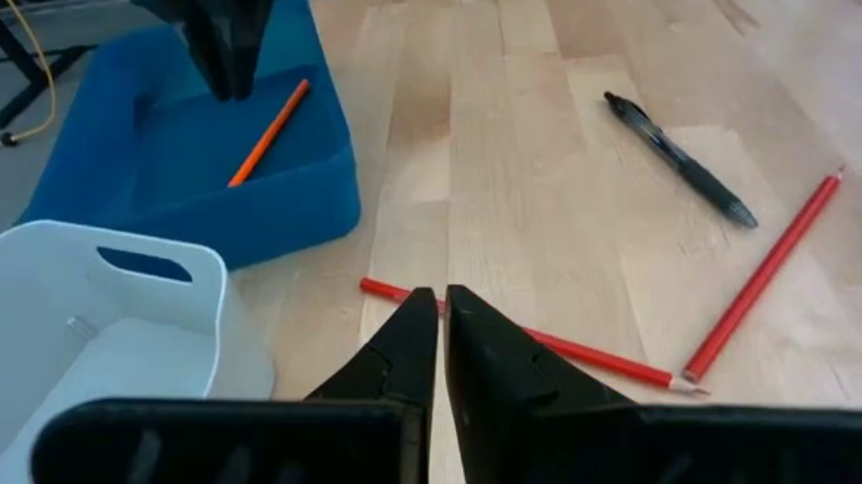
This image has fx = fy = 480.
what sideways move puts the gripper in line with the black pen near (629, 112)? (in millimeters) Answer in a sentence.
For the fingers to line up with the black pen near (629, 112), the hand should shift 151 millimeters to the right.

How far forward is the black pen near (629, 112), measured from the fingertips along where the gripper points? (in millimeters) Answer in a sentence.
The remaining forward travel before the fingers are even with the black pen near (629, 112) is 240 millimeters.

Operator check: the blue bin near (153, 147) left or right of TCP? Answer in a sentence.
The blue bin near (153, 147) lies to the gripper's left.

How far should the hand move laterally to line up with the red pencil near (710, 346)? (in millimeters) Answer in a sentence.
To line the gripper up with the red pencil near (710, 346), it needs to move 134 millimeters to the right.

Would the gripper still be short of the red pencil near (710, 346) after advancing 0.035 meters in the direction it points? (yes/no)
yes

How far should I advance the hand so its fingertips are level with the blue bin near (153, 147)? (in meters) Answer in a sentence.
Depth-wise, along the approach, the blue bin near (153, 147) lies in front of the fingers by 0.304 meters.

